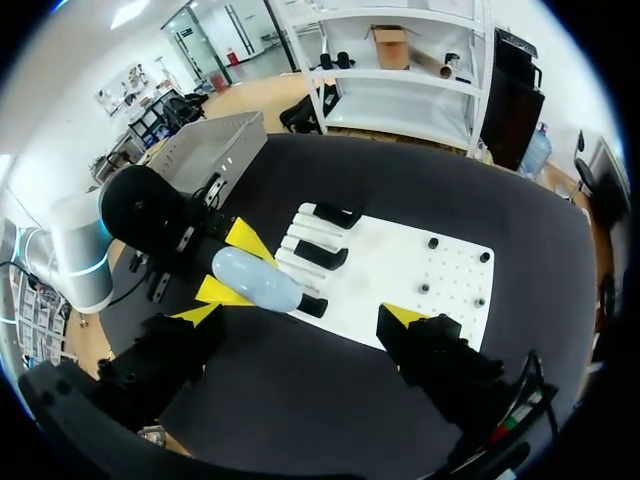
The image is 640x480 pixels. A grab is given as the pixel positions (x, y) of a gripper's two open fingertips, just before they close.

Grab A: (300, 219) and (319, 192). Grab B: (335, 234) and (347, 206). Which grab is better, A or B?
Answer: B

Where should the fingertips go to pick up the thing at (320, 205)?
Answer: [[333, 232], [344, 206]]

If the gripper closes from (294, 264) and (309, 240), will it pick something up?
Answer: Yes

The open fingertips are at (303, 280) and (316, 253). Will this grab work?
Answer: No

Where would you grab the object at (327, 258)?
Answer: [[316, 274], [326, 244]]

